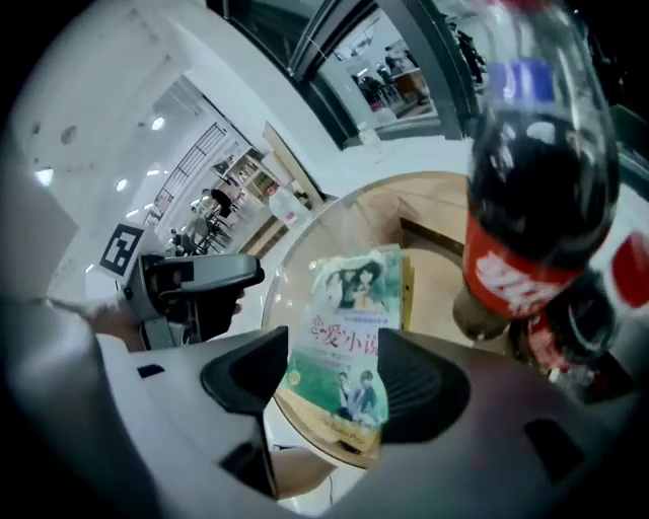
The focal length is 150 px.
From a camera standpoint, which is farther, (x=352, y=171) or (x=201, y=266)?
(x=352, y=171)

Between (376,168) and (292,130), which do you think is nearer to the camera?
(376,168)

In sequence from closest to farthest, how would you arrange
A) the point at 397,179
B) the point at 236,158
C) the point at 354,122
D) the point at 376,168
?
1. the point at 397,179
2. the point at 376,168
3. the point at 354,122
4. the point at 236,158

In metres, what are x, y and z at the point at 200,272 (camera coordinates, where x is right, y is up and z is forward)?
(-0.128, -0.016, 0.120)

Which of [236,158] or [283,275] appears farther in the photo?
[236,158]

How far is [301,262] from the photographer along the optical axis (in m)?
0.456

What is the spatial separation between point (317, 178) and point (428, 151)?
1003 mm

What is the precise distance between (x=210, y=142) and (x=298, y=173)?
235.87 inches

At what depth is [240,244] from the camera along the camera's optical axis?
1.904m

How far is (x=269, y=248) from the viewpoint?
1.757 metres

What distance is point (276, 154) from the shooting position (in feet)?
5.394

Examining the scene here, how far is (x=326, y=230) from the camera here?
49.8 cm

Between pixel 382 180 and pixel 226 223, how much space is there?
13.151 ft

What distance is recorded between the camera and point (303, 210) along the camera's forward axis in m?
1.392

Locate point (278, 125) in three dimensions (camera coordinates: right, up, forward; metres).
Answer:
(-0.396, 0.955, 0.875)

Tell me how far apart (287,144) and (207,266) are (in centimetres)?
140.9

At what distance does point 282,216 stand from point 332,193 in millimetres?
492

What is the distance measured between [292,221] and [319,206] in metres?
0.383

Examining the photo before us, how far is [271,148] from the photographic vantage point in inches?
63.27

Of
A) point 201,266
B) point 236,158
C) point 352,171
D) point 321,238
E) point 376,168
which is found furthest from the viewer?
point 236,158

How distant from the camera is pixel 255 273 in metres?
0.135

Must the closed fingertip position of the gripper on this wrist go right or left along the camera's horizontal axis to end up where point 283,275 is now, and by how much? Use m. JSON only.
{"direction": "left", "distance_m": 0.136}

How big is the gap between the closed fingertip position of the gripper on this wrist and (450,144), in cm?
68.4

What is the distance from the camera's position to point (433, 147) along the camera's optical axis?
0.438 meters

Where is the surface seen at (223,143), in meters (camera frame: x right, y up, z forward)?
(-4.123, 4.262, 4.245)

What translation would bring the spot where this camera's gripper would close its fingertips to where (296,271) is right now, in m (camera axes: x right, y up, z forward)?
(-0.099, 0.008, 0.334)
